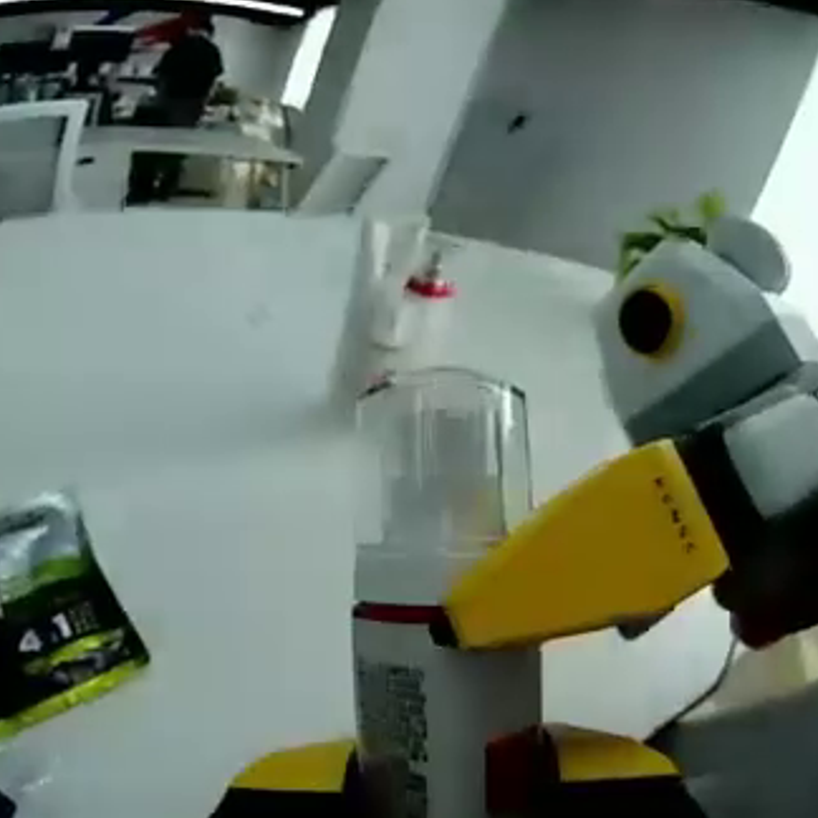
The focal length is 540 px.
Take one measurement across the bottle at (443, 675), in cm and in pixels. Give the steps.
True size ~ 3.3 cm
Edge pixels: (354, 676), (539, 674)
Apparent size = sqrt((539 - 354)**2 + (676 - 674)**2) = 185 px
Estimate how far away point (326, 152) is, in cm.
240.4
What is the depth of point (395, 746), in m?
0.083
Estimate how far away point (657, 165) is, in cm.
240.6
